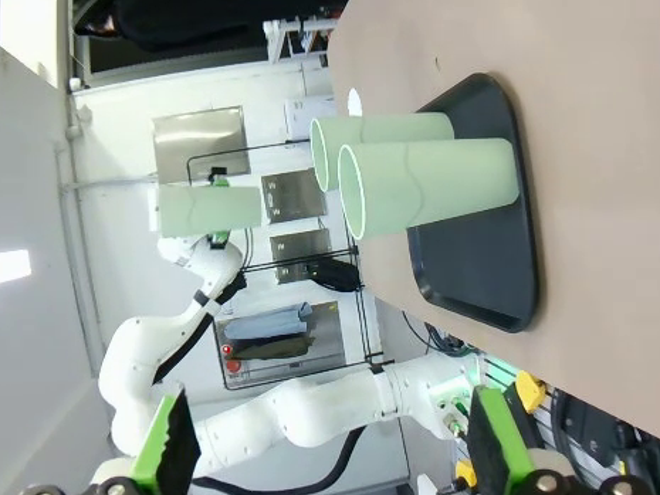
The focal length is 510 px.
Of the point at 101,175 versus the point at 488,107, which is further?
the point at 101,175

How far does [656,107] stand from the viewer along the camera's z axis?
277 mm

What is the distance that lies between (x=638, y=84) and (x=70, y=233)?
4340 millimetres

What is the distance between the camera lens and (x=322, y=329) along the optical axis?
438.1cm

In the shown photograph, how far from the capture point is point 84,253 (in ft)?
13.415

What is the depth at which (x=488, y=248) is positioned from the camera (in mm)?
545

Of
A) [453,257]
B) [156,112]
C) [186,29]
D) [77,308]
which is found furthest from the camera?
[156,112]

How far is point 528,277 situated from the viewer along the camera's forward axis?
1.487 feet

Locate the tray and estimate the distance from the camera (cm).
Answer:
[488,247], 54.5 cm

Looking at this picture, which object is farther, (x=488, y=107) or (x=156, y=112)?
(x=156, y=112)

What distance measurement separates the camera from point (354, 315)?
4420mm

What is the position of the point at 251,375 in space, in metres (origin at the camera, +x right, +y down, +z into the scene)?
(-0.663, 1.085, 4.257)

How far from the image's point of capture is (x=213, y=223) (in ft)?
2.718

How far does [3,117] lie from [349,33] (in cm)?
297.5

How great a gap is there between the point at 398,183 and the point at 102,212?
13.954ft

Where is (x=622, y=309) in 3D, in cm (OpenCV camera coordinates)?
(22.0, 4.6, 34.4)

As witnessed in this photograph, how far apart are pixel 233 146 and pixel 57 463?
2852mm

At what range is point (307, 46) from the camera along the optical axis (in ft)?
11.070
